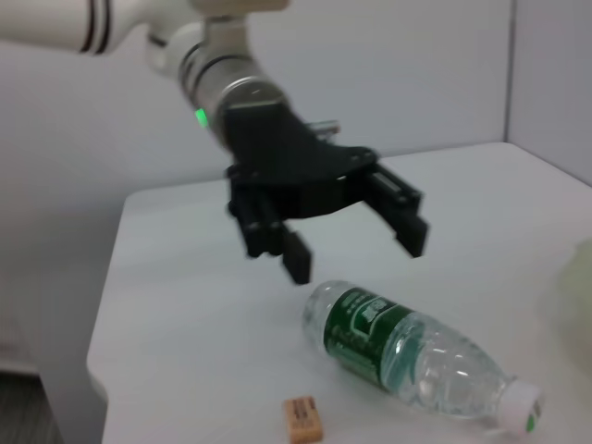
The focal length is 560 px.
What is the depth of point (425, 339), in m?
0.385
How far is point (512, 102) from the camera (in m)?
0.873
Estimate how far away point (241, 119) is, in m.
0.361
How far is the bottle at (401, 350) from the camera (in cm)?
39.1
